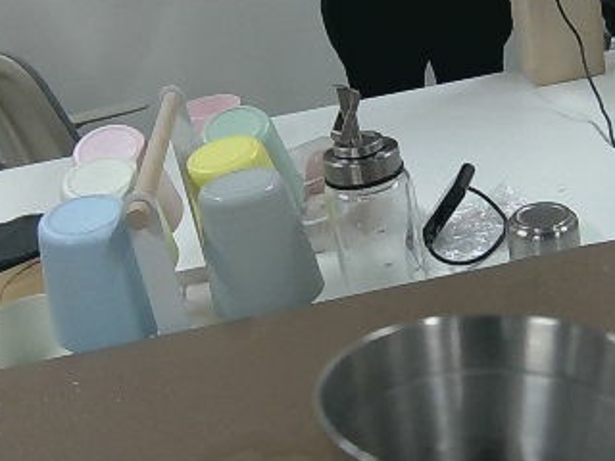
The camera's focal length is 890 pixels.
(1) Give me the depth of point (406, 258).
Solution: It's roughly 0.585 m from the lens.
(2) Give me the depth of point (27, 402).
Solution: It's roughly 0.505 m from the lens.
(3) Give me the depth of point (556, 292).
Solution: It's roughly 0.488 m from the lens.
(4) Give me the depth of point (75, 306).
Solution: It's roughly 0.581 m from the lens.
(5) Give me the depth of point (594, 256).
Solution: It's roughly 0.515 m from the lens.
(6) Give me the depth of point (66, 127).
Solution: It's roughly 1.324 m from the lens.
